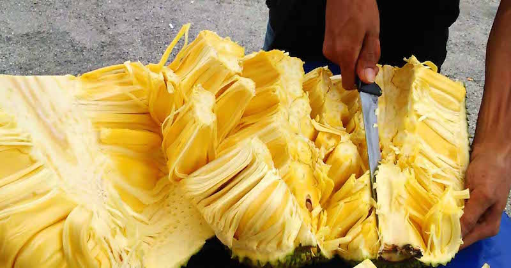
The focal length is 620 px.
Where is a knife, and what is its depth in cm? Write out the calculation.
Position in the image: (370, 126)
Edge pixels: (368, 83), (375, 200)
Span in pixels = √((375 - 368)² + (200 - 83)²) = 117 px
True span ≈ 16.0 cm
Distance from the camera = focal length · true span / span in pixels = 620 · 16.0 / 117 = 84.8 cm
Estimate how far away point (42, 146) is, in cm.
71.6
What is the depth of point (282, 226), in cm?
72.3
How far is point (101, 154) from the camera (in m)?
0.755
